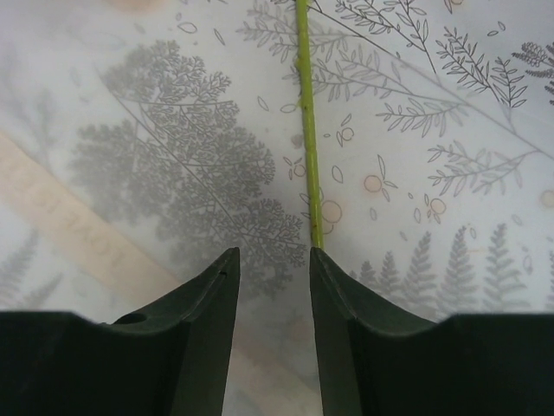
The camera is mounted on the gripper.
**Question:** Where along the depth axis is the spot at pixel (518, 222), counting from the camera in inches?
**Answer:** 6.5 in from the camera.

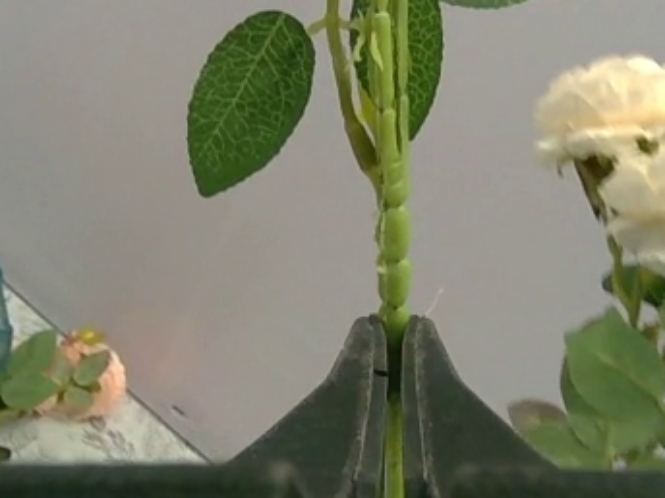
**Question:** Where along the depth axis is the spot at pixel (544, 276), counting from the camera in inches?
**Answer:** 22.7 in from the camera.

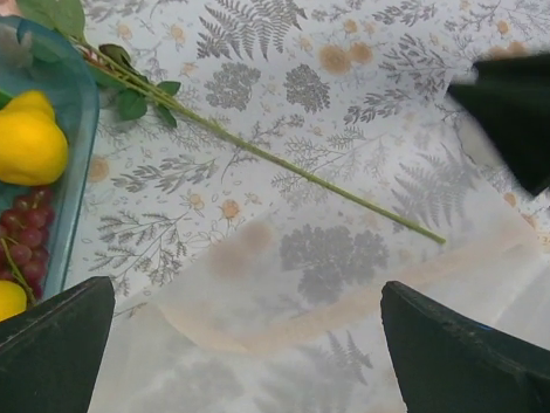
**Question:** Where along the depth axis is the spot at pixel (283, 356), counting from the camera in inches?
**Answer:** 18.2 in from the camera.

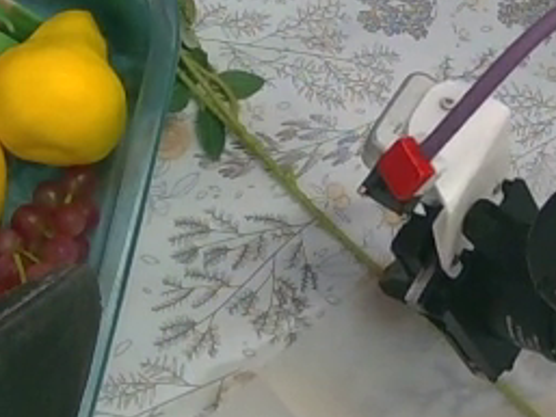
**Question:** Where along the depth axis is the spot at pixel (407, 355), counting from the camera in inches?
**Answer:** 19.2 in from the camera.

